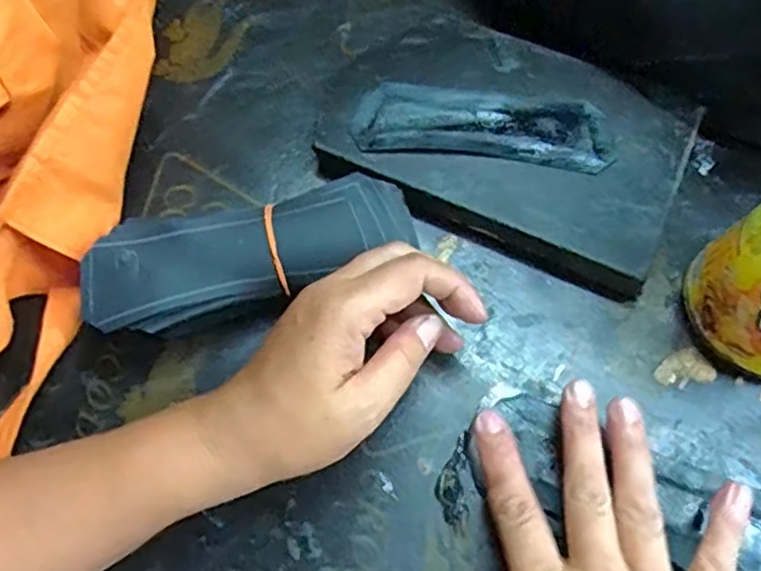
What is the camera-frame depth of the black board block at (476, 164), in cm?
40.0
